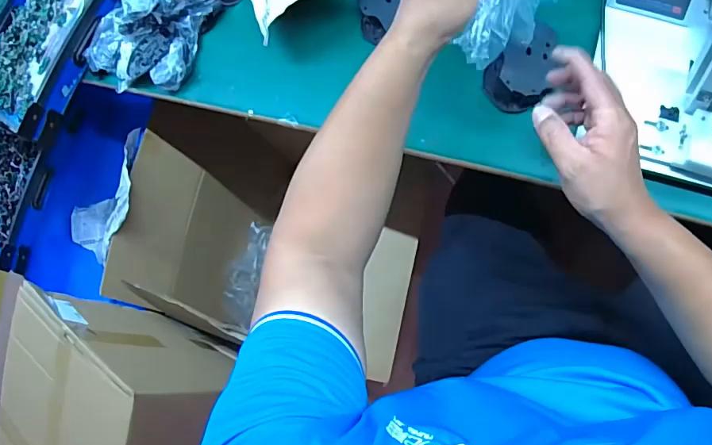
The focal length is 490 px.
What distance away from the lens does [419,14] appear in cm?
39.3

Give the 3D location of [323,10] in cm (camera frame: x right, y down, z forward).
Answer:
(-6.0, -30.4, 66.9)

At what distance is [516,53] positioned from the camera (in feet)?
1.73

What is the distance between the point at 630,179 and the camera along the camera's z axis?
348mm

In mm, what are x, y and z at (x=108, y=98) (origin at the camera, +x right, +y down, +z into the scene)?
(-715, -319, 1212)

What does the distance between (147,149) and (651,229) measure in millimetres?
958

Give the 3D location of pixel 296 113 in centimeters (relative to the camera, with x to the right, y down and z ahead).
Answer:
(-8.4, -14.4, 64.6)

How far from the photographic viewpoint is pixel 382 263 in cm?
89.7

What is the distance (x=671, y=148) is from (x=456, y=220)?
0.37 m

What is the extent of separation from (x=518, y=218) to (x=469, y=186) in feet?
0.31

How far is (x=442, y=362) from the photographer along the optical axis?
607 millimetres

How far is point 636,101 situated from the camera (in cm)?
48.0

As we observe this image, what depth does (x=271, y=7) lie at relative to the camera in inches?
23.98

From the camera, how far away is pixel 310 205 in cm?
41.3

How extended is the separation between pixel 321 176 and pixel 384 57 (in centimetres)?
11.6

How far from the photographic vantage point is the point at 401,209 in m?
1.02
